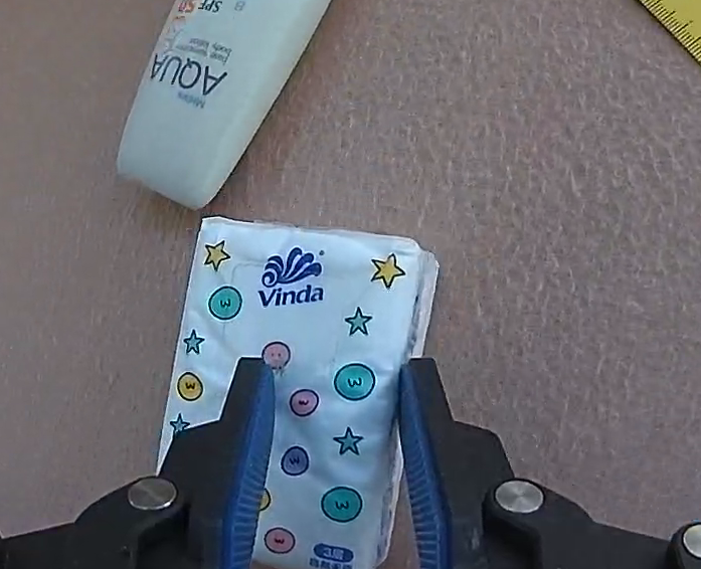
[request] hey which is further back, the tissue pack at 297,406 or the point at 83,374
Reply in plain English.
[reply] Comparing how far the tissue pack at 297,406 and the point at 83,374 are from the camera, the farther is the point at 83,374.
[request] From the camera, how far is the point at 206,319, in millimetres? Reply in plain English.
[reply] Looking through the camera, the point at 206,319 is about 133 mm away.
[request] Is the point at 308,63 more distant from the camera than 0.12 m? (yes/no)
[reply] Yes
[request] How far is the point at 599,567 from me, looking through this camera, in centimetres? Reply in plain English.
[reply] The point at 599,567 appears at a camera distance of 6.7 cm.
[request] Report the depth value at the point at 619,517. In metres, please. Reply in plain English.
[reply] The point at 619,517 lies at roughly 0.120 m from the camera.
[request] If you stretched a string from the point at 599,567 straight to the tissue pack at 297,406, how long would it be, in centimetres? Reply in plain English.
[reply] The tissue pack at 297,406 lies at a distance from the point at 599,567 of about 7.0 cm.
